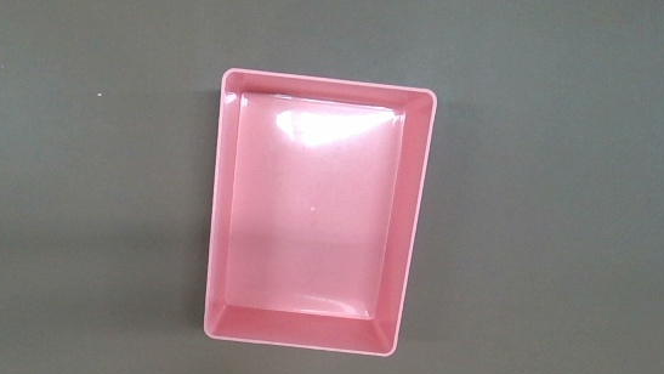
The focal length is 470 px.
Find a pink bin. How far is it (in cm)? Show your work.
Location: (323, 156)
Opposite edges: (214, 202), (415, 223)
Size in pixels = sqrt((415 - 214)^2 + (223 - 202)^2) = 202 px
True size ≈ 24.5 cm
Distance = focal length * true size / size in pixels = 470 * 24.5 / 202 = 57.0 cm
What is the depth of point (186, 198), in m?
0.649
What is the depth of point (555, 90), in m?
0.607
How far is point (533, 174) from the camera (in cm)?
63.1
